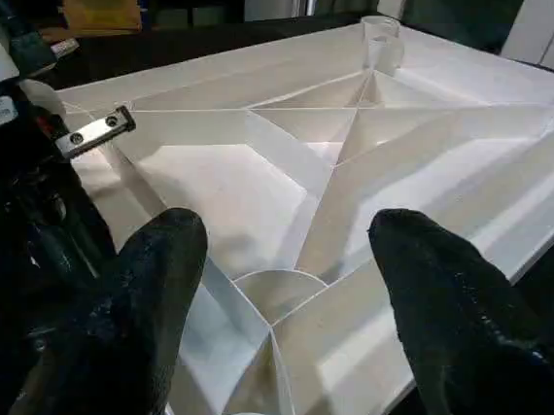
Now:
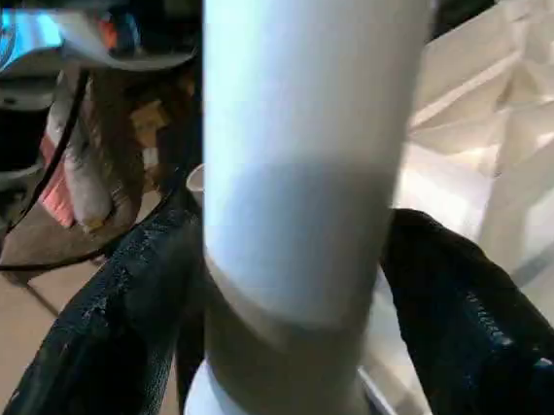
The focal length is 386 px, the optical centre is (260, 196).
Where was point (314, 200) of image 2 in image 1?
out of view
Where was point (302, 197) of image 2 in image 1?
out of view
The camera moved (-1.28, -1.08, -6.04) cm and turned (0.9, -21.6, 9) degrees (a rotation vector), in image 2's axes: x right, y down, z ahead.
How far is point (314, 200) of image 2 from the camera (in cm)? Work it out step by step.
In image 1: out of view, so can't triangulate
Estimated depth ≈ 7.3 cm
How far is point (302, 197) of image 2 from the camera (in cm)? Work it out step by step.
In image 1: out of view, so can't triangulate
Estimated depth ≈ 7.3 cm
